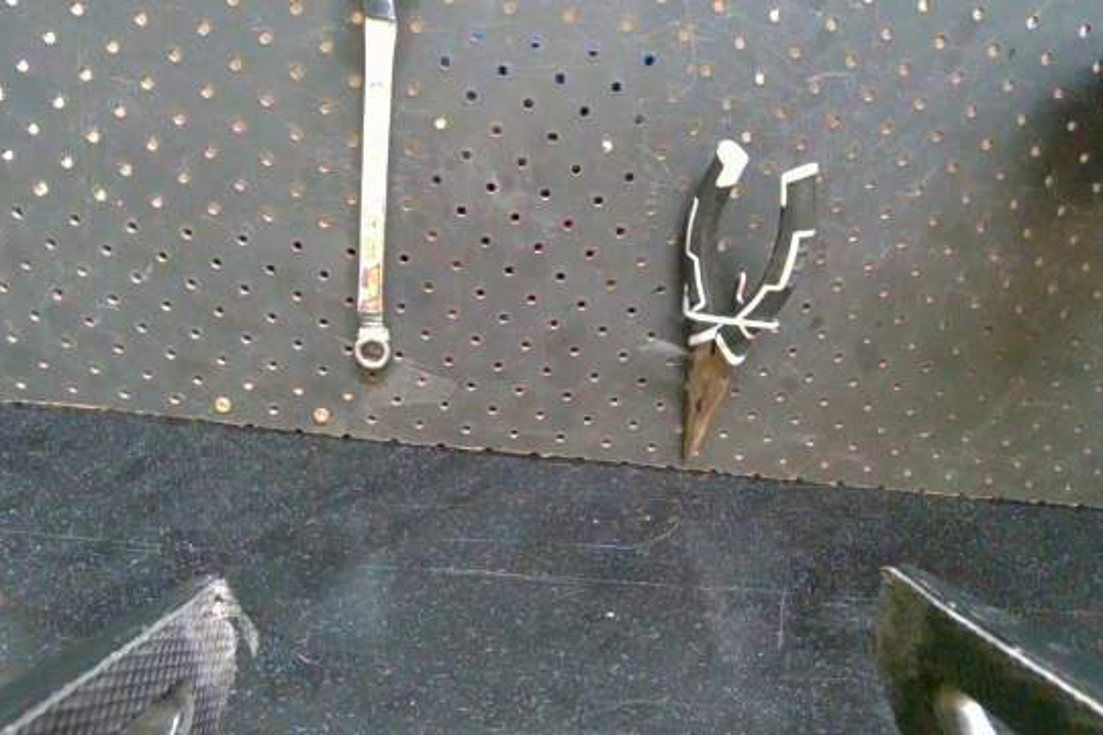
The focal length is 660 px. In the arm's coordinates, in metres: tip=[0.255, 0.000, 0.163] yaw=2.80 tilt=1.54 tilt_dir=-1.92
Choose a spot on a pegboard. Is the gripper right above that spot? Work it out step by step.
Pegboard: pixel (131, 133)
Where the gripper would land: below the image
Gap right in the image ~ -0.203 m
Gap up in the image ~ 0.238 m
Image right, in the arm's axes = (cos(yaw), sin(yaw)) = (cos(2.80), sin(2.80)) = (-0.942, 0.335)
Image up, in the arm's axes = (-sin(yaw), cos(yaw)) = (-0.335, -0.942)
Move = gap right * image right + gap up * image up = -0.203 * (-0.942, 0.335) + 0.238 * (-0.335, -0.942) = (0.111, -0.292) m
Target = tip + move = (0.255, 0.000) + (0.111, -0.292) = (0.366, -0.292) m
Distance to move = sqrt(0.111**2 + (-0.292)**2) = 0.312 m
Lined up (within 0.02 m)? 0.312 >= 0.02, so no
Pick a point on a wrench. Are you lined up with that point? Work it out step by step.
Wrench: pixel (372, 354)
Where the gripper would land: below the image
Gap right in the image ~ -0.088 m
Gap up in the image ~ 0.238 m
Image right, in the arm's axes = (cos(yaw), sin(yaw)) = (cos(2.80), sin(2.80)) = (-0.942, 0.335)
Image up, in the arm's axes = (-sin(yaw), cos(yaw)) = (-0.335, -0.942)
Move = gap right * image right + gap up * image up = -0.088 * (-0.942, 0.335) + 0.238 * (-0.335, -0.942) = (0.003, -0.254) m
Target = tip + move = (0.255, 0.000) + (0.003, -0.254) = (0.258, -0.254) m
Distance to move = sqrt(0.003**2 + (-0.254)**2) = 0.254 m
Lined up (within 0.02 m)? 0.254 >= 0.02, so no
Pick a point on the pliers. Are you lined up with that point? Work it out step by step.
Pliers: pixel (730, 313)
Where the gripper would land: below the image
Gap right in the image ~ 0.091 m
Gap up in the image ~ 0.247 m
Image right, in the arm's axes = (cos(yaw), sin(yaw)) = (cos(2.80), sin(2.80)) = (-0.942, 0.335)
Image up, in the arm's axes = (-sin(yaw), cos(yaw)) = (-0.335, -0.942)
Move = gap right * image right + gap up * image up = 0.091 * (-0.942, 0.335) + 0.247 * (-0.335, -0.942) = (-0.168, -0.202) m
Target = tip + move = (0.255, 0.000) + (-0.168, -0.202) = (0.087, -0.202) m
Distance to move = sqrt((-0.168)**2 + (-0.202)**2) = 0.263 m
Lined up (within 0.02 m)? 0.263 >= 0.02, so no
